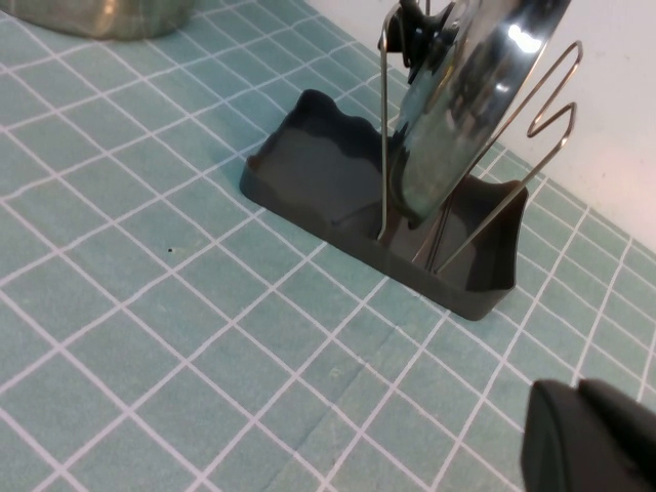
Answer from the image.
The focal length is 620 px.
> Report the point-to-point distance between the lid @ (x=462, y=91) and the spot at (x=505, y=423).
About 20.5 cm.
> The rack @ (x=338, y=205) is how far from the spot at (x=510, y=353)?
Best guess: 16.4 cm.
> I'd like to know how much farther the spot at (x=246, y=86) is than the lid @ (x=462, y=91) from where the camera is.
It's 19.4 cm farther away.
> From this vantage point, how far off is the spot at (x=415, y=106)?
Looks like 38.3 cm.
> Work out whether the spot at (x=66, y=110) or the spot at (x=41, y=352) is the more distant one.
The spot at (x=66, y=110) is the farther one.
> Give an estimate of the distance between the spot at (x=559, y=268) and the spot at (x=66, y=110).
39.5 cm or so.
